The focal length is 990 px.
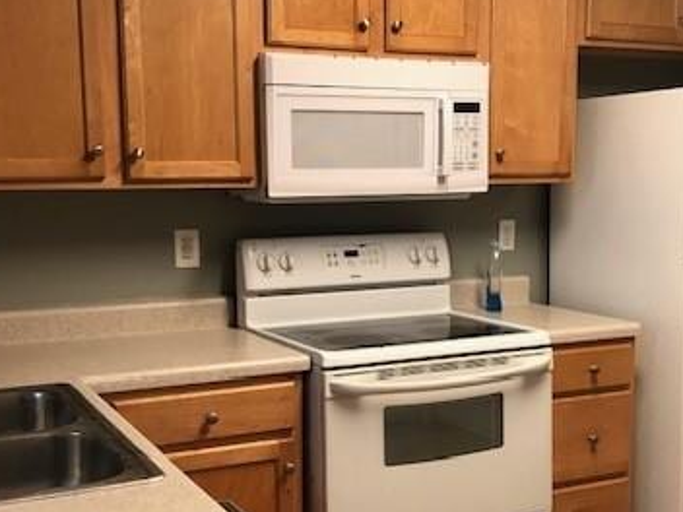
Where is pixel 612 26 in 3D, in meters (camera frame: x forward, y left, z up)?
(3.22, -0.88, 0.74)

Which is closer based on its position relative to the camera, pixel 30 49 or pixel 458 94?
pixel 30 49

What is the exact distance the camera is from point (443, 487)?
2.69 metres

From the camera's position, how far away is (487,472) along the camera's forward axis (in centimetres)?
276

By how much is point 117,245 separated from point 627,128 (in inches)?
64.2

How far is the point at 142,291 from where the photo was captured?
3.00m

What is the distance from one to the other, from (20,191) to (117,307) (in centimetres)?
45

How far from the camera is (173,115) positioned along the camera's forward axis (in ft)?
8.77

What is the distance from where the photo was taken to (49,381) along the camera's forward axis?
2303mm

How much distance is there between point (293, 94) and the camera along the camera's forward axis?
2.74m

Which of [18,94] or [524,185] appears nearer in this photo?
[18,94]

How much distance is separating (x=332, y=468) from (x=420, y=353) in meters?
0.38

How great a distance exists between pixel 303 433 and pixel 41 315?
0.84m

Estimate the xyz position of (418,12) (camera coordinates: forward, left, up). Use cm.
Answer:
(293, -23, 71)

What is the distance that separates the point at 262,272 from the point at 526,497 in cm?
102

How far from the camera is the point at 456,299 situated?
343 centimetres

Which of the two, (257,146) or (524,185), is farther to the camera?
(524,185)

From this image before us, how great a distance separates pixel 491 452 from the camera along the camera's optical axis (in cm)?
276

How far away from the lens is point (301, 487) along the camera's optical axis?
262cm

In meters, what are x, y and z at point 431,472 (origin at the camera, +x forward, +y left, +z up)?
(2.67, -0.25, -0.59)

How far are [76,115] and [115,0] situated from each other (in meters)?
0.31
